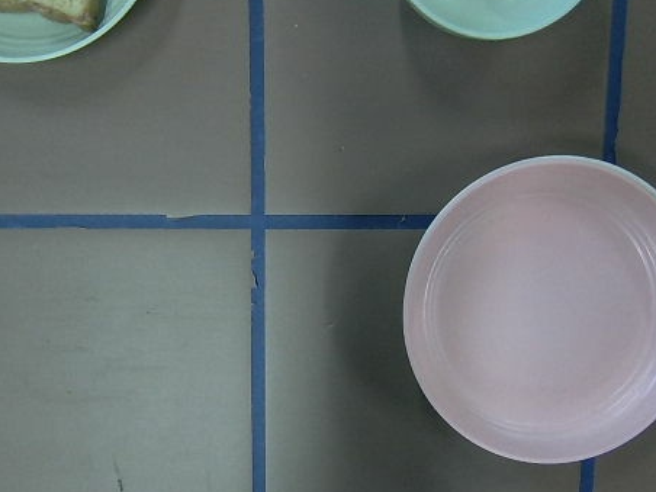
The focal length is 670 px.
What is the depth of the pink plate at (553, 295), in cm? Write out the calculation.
True size ≈ 20.8 cm
Opposite edges: (554, 157), (554, 462)
Apparent size = 462 - 157 = 305 px
Distance from the camera = focal length * true size / apparent size = 670 * 20.8 / 305 = 45.7 cm
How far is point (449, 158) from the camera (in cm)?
46.5
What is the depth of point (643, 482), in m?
0.496
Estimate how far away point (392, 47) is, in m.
0.456
